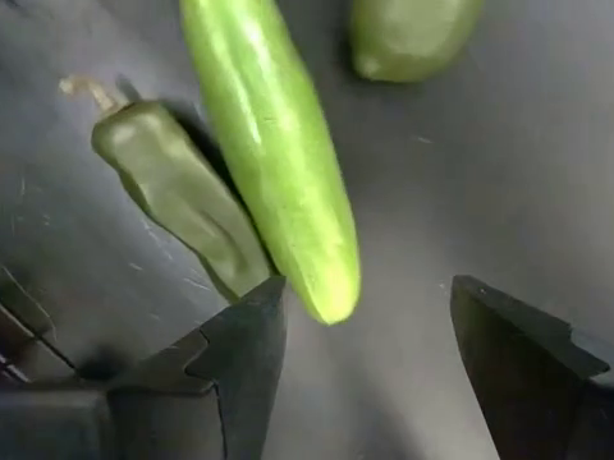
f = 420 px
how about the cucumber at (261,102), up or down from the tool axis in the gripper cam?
up

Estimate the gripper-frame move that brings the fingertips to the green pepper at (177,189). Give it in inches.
3.3 in to the left, 0.3 in up and 3.2 in forward

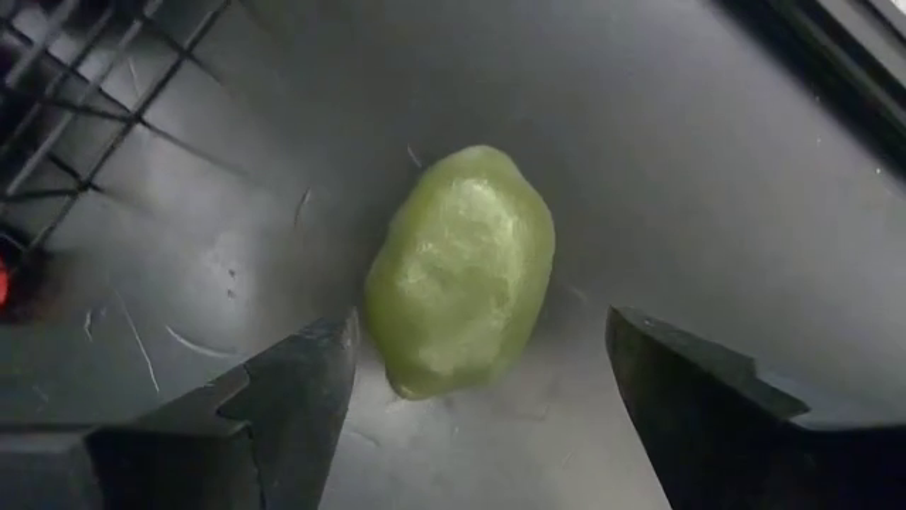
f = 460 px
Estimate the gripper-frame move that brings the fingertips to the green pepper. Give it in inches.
0.3 in to the left, 0.2 in up and 0.9 in forward

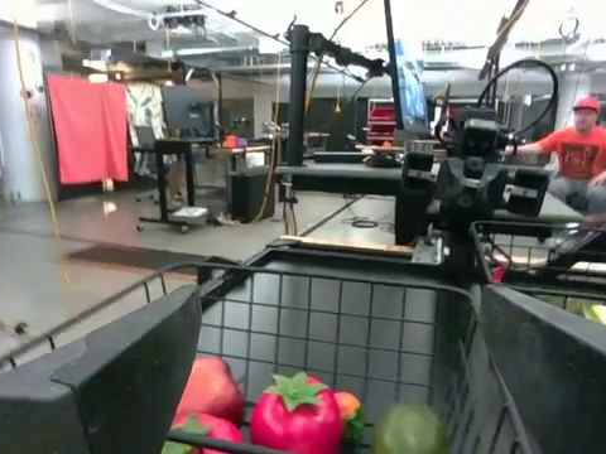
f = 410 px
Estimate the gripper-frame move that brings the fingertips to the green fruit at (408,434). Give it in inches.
2.4 in to the right, 6.9 in down and 4.8 in forward

